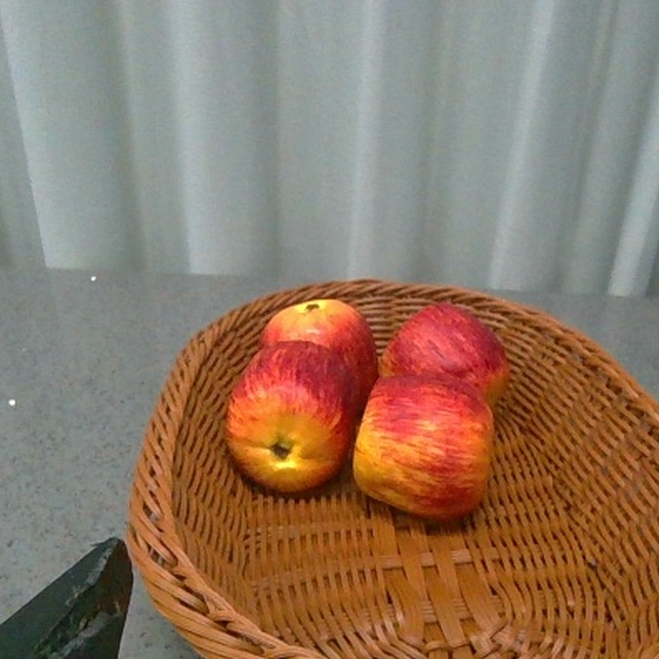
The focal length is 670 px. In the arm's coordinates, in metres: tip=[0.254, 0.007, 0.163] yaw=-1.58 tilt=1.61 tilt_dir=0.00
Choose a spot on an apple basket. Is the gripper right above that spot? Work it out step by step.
Apple basket: pixel (558, 651)
Where the gripper would land: below the picture
Error right in the picture ≈ 0.080 m
Error up in the picture ≈ 0.102 m
Picture right, in the arm's axes = (cos(yaw), sin(yaw)) = (cos(-1.58), sin(-1.58)) = (-0.009, -1.000)
Picture up, in the arm's axes = (-sin(yaw), cos(yaw)) = (1.000, -0.009)
Move = error right * picture right + error up * picture up = 0.080 * (-0.009, -1.000) + 0.102 * (1.000, -0.009) = (0.101, -0.081) m
Goal = tip + move = (0.254, 0.007) + (0.101, -0.081) = (0.355, -0.074) m
Distance to move = sqrt(0.101^2 + (-0.081)^2) = 0.129 m
Lined up (within 0.02 m)? 0.129 >= 0.02, so no
